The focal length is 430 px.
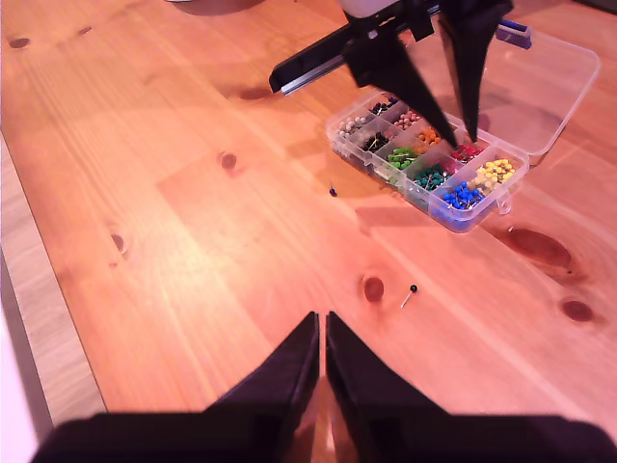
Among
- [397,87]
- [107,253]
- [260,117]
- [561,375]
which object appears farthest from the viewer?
[260,117]

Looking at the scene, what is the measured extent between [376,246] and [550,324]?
3.89 inches

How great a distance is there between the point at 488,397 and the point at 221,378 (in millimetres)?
131

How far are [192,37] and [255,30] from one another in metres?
0.071

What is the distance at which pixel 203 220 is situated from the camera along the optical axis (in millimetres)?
300

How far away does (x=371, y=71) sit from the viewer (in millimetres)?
230

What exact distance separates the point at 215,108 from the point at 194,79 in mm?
58

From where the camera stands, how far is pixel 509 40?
0.294 meters

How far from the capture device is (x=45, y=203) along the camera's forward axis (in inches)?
13.36

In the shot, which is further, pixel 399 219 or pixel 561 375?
pixel 399 219

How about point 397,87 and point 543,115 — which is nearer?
point 397,87

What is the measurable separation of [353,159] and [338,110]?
0.209 feet

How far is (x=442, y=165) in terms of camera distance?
0.922 ft

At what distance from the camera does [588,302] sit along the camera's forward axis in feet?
0.723

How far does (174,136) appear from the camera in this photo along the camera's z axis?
14.32 inches

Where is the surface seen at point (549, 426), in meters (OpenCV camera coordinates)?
(0.029, 0.024, 0.055)

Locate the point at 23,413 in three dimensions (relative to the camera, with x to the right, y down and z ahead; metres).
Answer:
(-0.157, 0.096, 0.234)

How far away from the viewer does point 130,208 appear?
1.047ft

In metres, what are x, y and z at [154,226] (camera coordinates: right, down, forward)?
(-0.111, -0.005, 0.304)

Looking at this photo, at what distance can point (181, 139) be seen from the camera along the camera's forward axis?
0.360 m

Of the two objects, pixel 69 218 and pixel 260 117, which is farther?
pixel 260 117

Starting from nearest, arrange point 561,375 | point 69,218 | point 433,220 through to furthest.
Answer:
point 561,375 < point 433,220 < point 69,218

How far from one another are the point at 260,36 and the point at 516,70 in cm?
24.6
